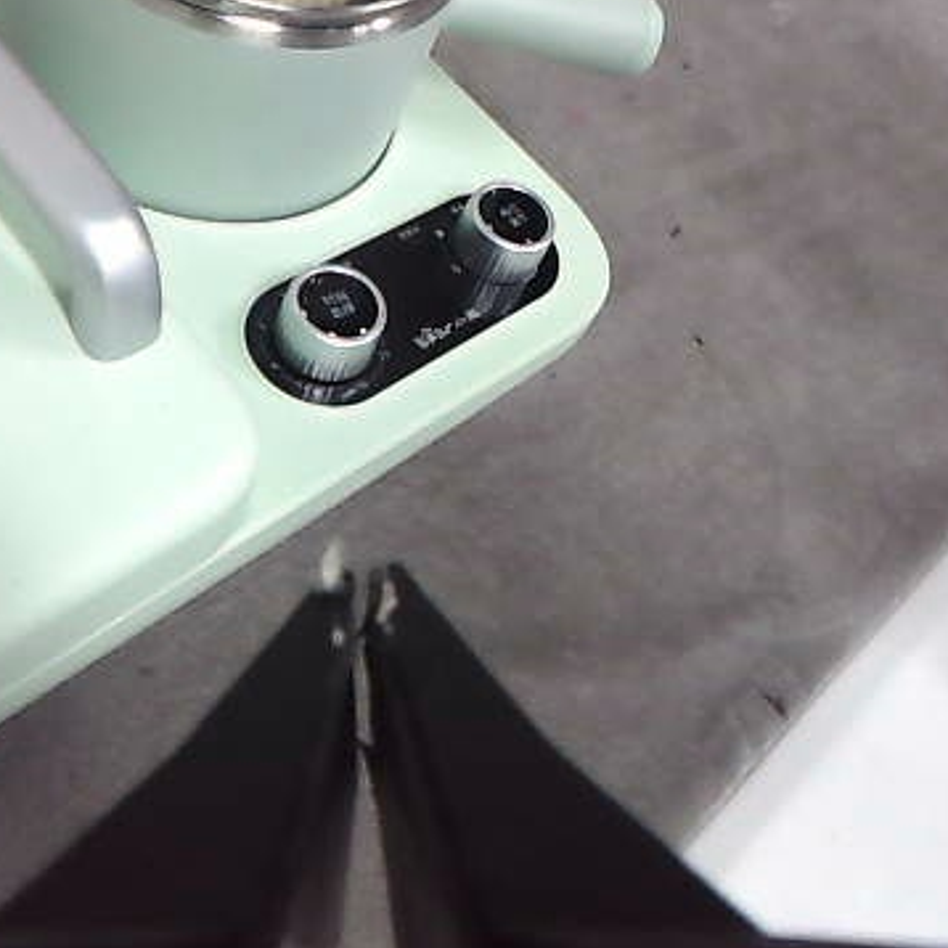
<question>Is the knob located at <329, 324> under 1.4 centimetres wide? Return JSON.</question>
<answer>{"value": false}</answer>
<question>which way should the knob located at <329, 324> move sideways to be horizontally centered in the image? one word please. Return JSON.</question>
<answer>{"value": "right"}</answer>
